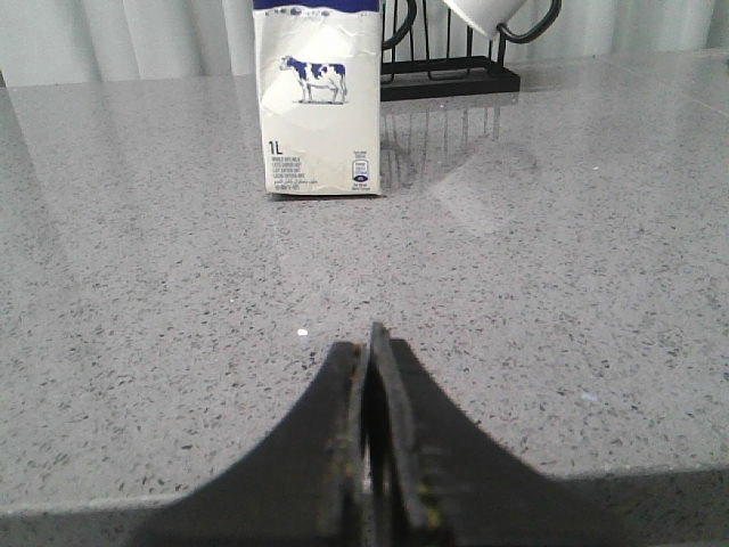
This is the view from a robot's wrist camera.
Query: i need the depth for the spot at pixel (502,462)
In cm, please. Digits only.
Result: 7.1
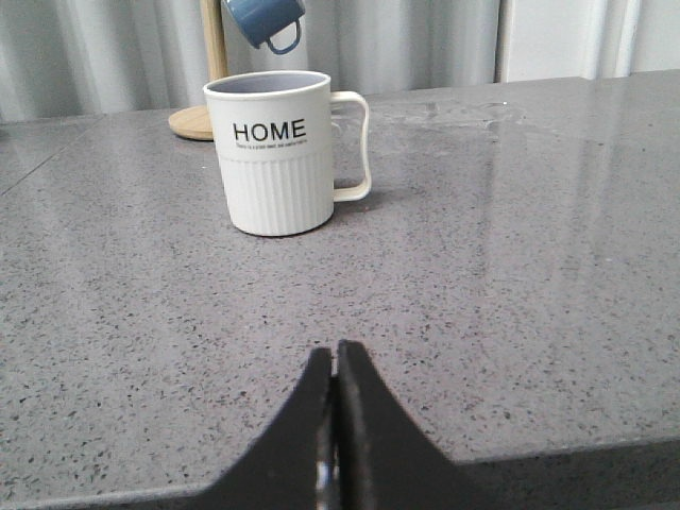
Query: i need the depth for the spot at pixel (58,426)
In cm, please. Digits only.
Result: 21.5
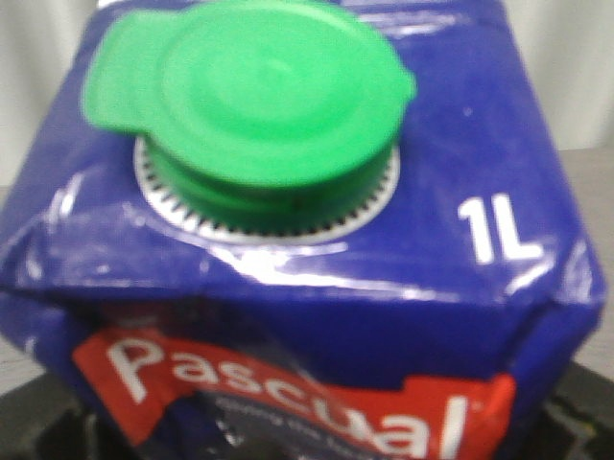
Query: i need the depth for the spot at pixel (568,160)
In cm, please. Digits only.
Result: 57.7
